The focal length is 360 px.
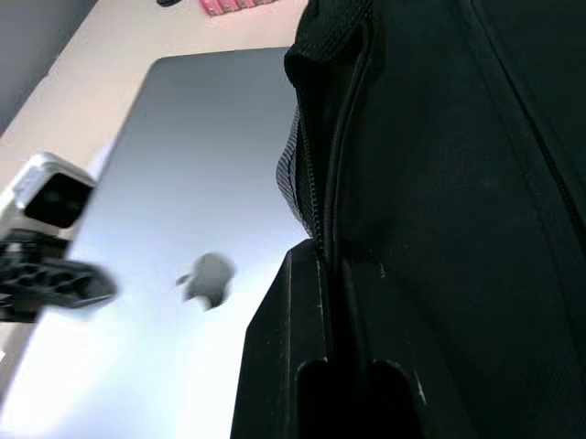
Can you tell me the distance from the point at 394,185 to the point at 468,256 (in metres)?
0.03

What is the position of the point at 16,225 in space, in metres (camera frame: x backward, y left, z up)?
(-0.243, 0.188, -0.005)

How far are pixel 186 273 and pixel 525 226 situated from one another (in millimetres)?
150

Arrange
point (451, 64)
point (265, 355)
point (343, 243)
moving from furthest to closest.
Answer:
point (451, 64), point (343, 243), point (265, 355)

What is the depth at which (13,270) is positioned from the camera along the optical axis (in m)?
0.22

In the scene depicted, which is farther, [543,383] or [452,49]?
[452,49]

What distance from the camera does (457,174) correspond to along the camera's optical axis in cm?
12.0

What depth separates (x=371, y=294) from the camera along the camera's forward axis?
0.07m

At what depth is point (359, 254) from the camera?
0.08m

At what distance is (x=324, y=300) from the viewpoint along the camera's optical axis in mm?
67

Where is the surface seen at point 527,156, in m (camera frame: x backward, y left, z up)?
(-0.122, -0.081, 0.021)

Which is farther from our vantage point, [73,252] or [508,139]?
[73,252]

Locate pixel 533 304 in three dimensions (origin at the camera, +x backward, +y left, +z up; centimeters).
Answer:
(-9.4, -6.4, -2.3)

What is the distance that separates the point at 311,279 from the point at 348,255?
12 millimetres

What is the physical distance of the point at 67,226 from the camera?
26.8cm

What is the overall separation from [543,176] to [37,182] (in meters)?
0.29

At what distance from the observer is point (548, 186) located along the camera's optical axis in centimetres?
11.3

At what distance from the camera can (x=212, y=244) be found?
18.6 cm

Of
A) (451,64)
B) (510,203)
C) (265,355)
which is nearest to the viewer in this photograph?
(265,355)

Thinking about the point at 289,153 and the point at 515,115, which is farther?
the point at 515,115

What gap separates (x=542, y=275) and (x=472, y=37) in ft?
0.41

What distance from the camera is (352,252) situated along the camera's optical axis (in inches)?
3.13

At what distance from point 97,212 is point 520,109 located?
24.2 cm
